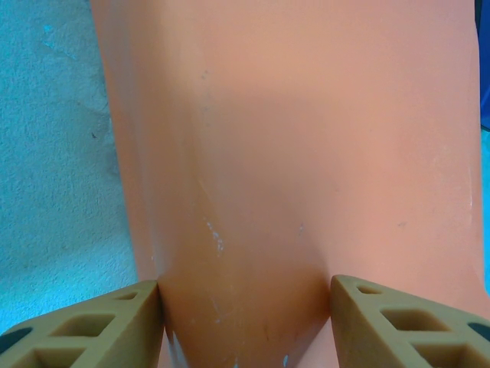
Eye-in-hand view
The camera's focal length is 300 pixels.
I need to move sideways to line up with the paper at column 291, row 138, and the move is 0.012 meters right.
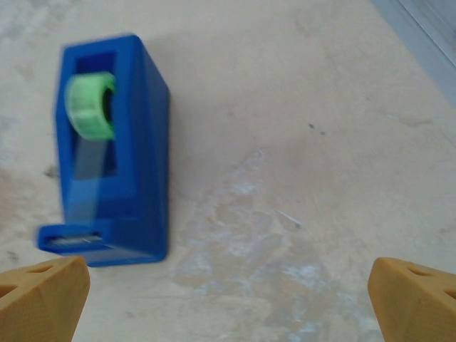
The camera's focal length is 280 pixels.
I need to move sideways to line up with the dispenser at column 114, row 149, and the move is 0.072 meters left.
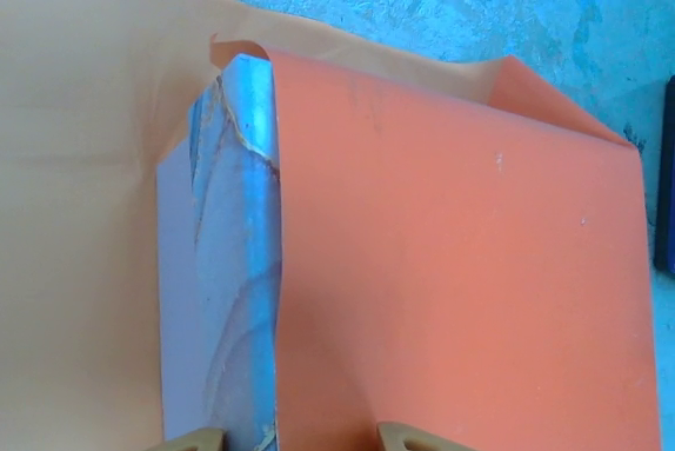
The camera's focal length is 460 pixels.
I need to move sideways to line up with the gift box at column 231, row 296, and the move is 0.013 meters left.
